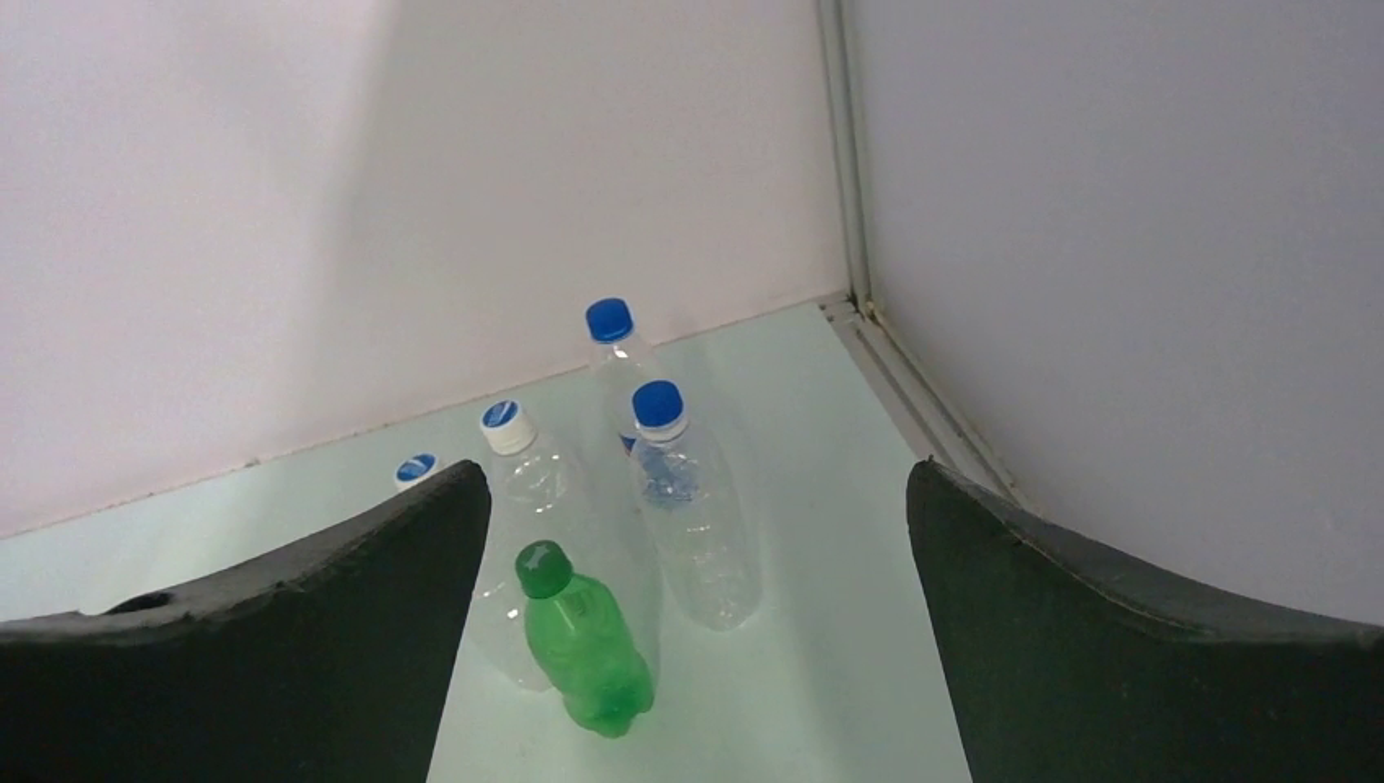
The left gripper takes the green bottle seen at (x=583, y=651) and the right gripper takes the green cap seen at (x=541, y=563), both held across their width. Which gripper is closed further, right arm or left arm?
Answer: Right arm.
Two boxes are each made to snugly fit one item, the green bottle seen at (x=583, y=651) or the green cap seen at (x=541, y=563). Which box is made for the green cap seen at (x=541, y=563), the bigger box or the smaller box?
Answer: The smaller box.
